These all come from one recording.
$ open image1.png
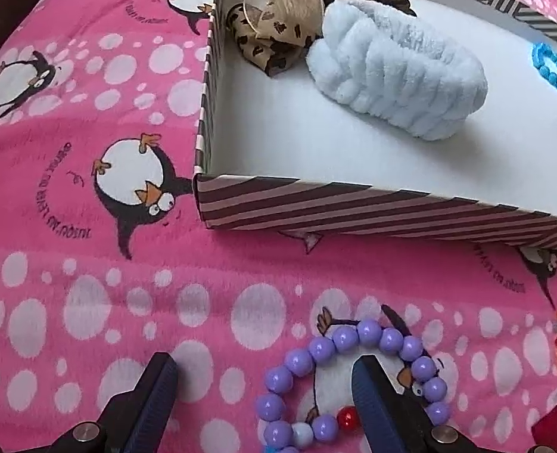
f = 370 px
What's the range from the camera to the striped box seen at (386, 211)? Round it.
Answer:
~12 centimetres
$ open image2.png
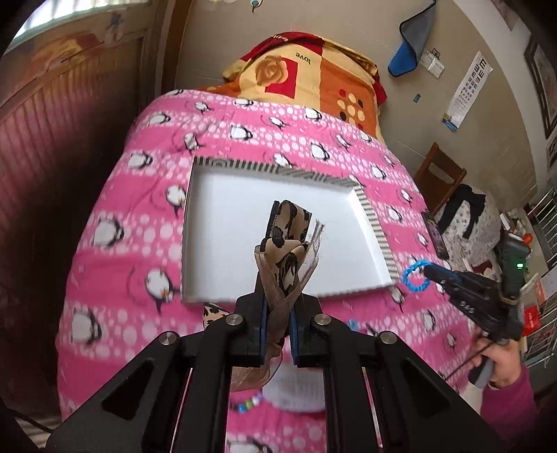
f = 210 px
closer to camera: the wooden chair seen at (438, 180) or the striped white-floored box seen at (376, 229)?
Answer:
the striped white-floored box
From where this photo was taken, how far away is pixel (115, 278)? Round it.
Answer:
~21 centimetres
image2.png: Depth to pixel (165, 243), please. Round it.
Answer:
~26 centimetres
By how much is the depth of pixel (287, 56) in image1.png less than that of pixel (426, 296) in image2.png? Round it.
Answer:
20 centimetres
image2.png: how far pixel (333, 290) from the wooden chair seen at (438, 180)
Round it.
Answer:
~117 centimetres
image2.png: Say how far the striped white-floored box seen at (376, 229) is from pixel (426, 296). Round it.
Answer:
~20 centimetres
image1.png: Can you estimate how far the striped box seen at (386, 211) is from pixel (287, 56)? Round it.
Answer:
~10 centimetres
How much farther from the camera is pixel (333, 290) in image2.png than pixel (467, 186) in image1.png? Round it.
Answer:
14 centimetres
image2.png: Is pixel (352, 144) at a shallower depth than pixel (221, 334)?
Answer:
no
